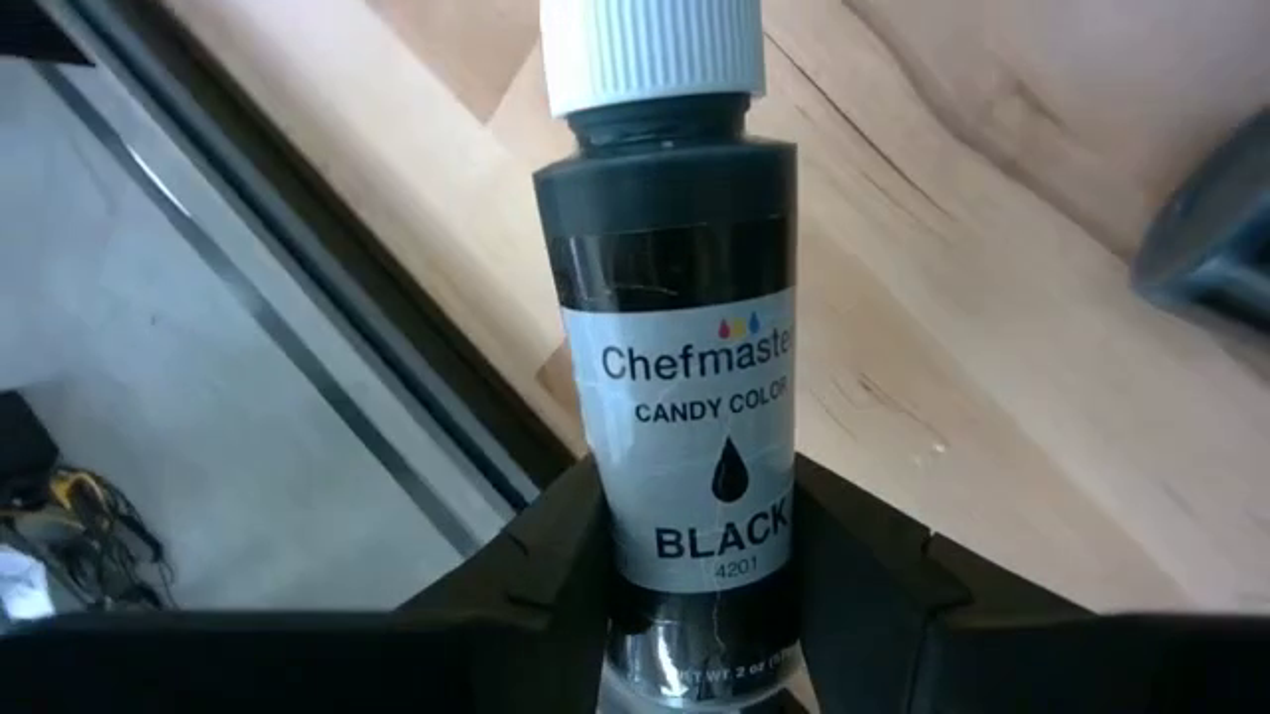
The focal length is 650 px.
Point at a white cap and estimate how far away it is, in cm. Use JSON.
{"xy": [632, 50], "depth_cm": 6.7}
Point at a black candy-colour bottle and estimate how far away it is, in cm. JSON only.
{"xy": [667, 199], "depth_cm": 6.9}
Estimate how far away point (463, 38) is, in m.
0.168
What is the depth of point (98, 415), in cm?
208.5
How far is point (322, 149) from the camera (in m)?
0.200
